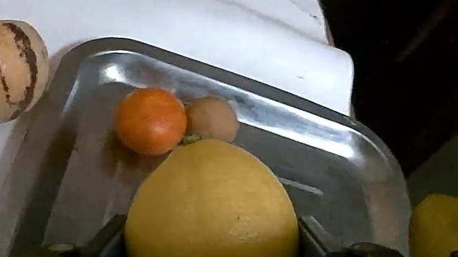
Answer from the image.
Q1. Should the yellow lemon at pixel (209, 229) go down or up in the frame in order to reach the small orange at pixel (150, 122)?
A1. Up

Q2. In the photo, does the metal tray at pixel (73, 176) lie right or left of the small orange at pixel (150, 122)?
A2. Left

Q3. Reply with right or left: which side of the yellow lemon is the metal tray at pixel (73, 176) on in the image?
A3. Left

